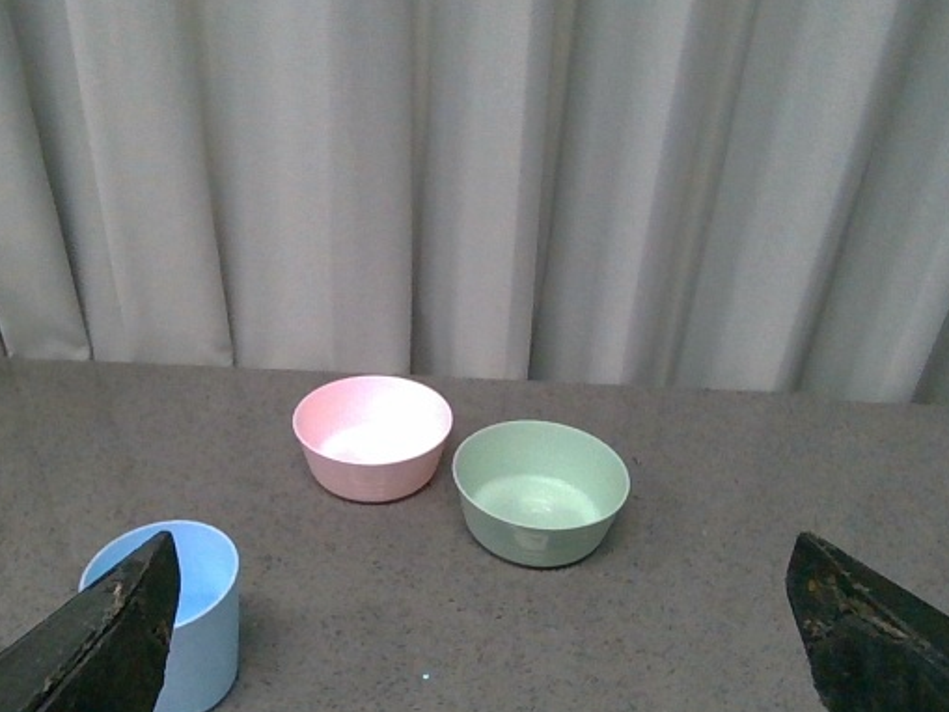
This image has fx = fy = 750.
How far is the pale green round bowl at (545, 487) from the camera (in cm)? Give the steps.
Actual size ≈ 11.4 cm
Edges: (461, 494), (627, 494)
Apparent size = 627 − 461 = 166 px
Distance = focal length × actual size ÷ apparent size = 750 × 11.4 ÷ 166 = 51.5 cm
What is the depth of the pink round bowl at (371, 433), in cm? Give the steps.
Actual size ≈ 11.2 cm
Edges: (299, 438), (444, 438)
Apparent size = 444 − 299 = 145 px
Distance = focal length × actual size ÷ apparent size = 750 × 11.2 ÷ 145 = 57.9 cm
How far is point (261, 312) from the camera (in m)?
0.699
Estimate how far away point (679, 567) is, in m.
0.492
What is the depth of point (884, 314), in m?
0.669
